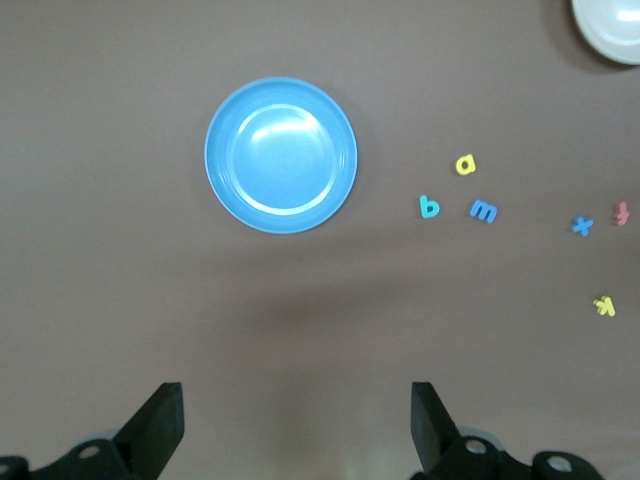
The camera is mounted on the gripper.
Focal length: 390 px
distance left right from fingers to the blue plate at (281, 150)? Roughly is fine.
0.05 m left
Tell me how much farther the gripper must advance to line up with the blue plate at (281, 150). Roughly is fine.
Approx. 0.37 m
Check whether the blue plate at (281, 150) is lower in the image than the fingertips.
No
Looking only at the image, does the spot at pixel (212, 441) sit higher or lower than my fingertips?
Lower
